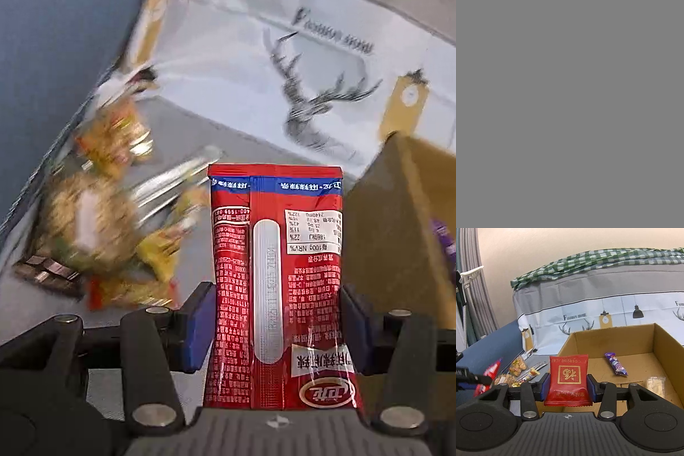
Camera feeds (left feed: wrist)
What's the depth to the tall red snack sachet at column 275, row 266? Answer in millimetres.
136 mm

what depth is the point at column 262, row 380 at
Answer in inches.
5.0 in

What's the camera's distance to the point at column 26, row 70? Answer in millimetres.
254 mm

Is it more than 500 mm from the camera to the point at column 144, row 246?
No

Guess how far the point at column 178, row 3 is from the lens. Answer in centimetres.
54.8 cm

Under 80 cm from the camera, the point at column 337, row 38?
Yes

